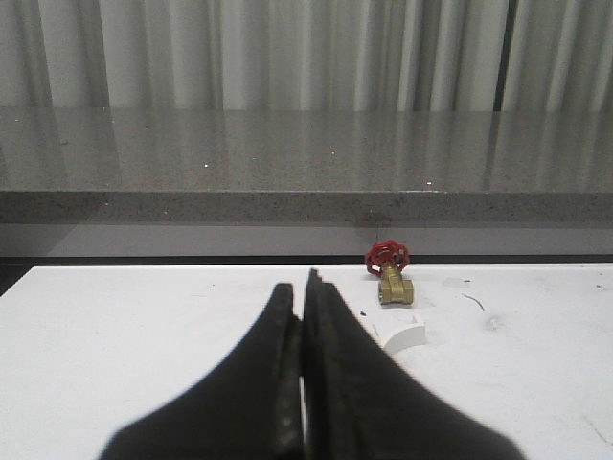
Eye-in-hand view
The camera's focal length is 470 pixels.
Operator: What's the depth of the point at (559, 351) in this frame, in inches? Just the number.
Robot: 16.9
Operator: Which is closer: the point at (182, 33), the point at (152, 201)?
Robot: point at (152, 201)
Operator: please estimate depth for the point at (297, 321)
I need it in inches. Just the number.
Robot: 4.8
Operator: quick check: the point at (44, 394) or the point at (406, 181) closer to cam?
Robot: point at (44, 394)
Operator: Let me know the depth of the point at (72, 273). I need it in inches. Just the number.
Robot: 21.8
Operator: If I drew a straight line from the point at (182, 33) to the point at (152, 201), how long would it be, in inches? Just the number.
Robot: 26.3
